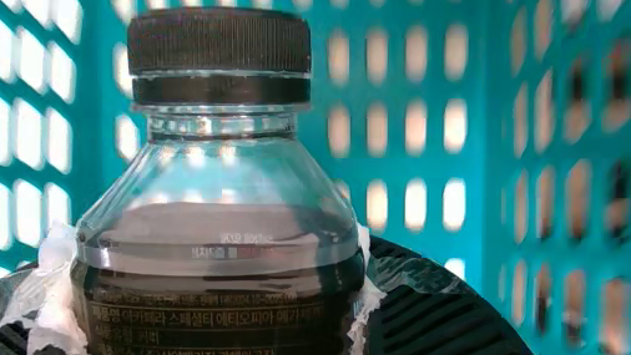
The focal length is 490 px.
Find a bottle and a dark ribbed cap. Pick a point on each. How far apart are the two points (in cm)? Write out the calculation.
Bottle: at (218, 270), depth: about 8.7 cm
Dark ribbed cap: at (257, 49), depth: about 9.1 cm
Offset across the image: about 4.2 cm
Depth offset = 9.1 - 8.7 = 0.4 cm
Straight-line distance = sqrt(offset across the image^2 + depth offset^2) = sqrt(4.2^2 + 0.4^2) = 4.2 cm
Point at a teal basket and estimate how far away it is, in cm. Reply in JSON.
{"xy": [484, 117], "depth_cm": 23.0}
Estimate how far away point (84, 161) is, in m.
0.244
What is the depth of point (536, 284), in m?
0.191
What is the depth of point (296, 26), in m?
0.094
